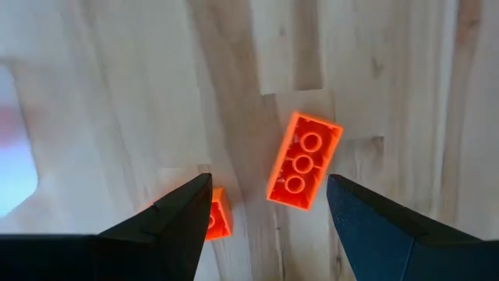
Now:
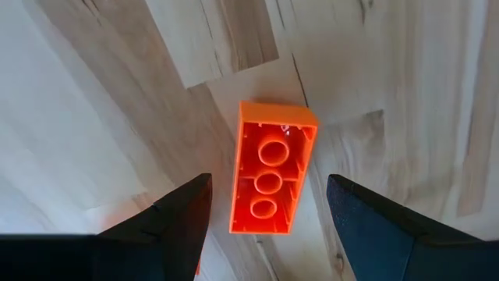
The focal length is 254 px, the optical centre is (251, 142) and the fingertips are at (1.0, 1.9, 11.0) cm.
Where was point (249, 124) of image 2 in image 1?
[300, 118]
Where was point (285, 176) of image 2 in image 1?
[314, 163]
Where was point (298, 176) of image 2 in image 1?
[322, 165]
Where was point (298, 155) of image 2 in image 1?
[325, 149]
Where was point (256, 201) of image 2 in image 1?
[291, 177]
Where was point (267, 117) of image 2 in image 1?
[311, 118]
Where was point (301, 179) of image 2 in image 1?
[325, 164]
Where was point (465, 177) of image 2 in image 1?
[441, 201]
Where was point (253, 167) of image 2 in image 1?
[295, 151]
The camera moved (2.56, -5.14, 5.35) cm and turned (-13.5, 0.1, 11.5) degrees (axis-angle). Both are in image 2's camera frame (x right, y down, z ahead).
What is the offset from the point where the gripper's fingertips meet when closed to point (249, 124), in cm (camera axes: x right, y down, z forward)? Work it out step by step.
In image 1: (300, 118)
Lens distortion: small
Without the rotation = (300, 118) rotated by (13.5, -0.1, -11.5) degrees = (290, 45)
Shift in y = 45 - 124 = -79 px
Pixels from centre = 45 - 142 = -97 px
Depth = (focal length × move down - pixels from centre × move ahead) / shift = (254 × (-5.14) - (-97) × 5.35) / (-79) = (-1305.56 - (-518.95)) / (-79) = -786.61 / (-79) = 10.0 cm
Right of the camera = (x - centre x) × depth / focal length = (249 - 251) × 10.0 / 254 = -0.1 cm
Down from the camera = (y - centre y) × depth / focal length = (124 - 142) × 10.0 / 254 = -0.7 cm
Offset = (right, down, depth) - fingertips = (-0.1, -0.7, 10.0) - (1.0, 1.9, 11.0) = (-1.1, -2.6, -1.0) cm
Would the fingertips close on that exact spot? no
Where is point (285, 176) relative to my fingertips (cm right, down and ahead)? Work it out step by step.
In image 1: (314, 163)
Lens distortion: small
Without the rotation = (314, 163) rotated by (13.5, -0.1, -11.5) degrees = (311, 90)
Shift in y = 90 - 176 = -86 px
Pixels from centre = 90 - 142 = -52 px
Depth = (focal length × move down - pixels from centre × move ahead) / shift = (254 × (-5.14) - (-52) × 5.35) / (-86) = (-1305.56 - (-278.2)) / (-86) = -1027.36 / (-86) = 11.9 cm
Right of the camera = (x - centre x) × depth / focal length = (285 - 251) × 11.9 / 254 = 1.6 cm
Down from the camera = (y - centre y) × depth / focal length = (176 - 142) × 11.9 / 254 = 1.6 cm
Offset = (right, down, depth) - fingertips = (1.6, 1.6, 11.9) - (1.0, 1.9, 11.0) = (0.6, -0.3, 0.9) cm
Would the fingertips close on that exact spot? maybe
